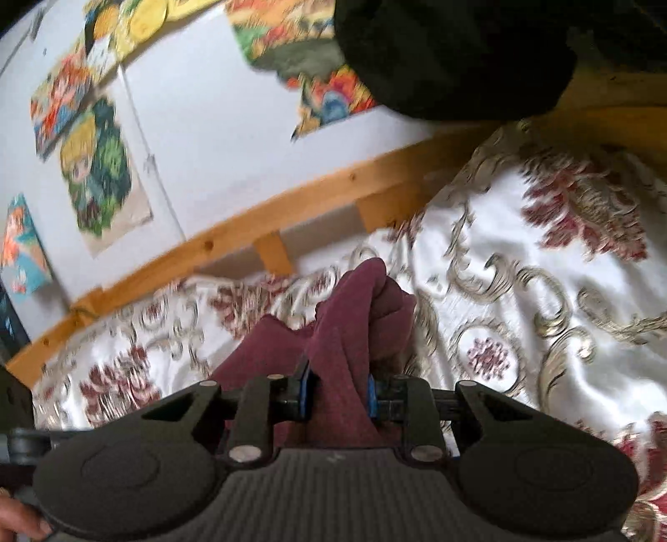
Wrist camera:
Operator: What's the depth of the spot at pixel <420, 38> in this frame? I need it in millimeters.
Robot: 192
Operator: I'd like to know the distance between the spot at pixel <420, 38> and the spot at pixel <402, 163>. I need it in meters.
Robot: 0.269
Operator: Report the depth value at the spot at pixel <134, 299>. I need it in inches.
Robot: 22.9
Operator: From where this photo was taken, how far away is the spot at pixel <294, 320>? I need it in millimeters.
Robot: 415
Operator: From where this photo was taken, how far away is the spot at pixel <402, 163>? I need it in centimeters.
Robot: 45.8
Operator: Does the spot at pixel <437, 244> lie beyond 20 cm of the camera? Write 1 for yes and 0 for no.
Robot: 1
